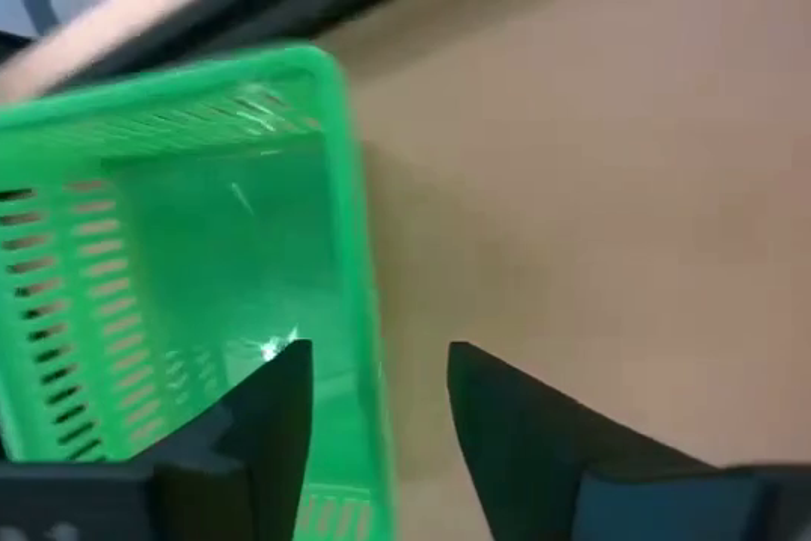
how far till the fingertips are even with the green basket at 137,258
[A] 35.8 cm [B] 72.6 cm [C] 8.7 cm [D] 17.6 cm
[C]

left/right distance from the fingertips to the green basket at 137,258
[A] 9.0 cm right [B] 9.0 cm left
[B]

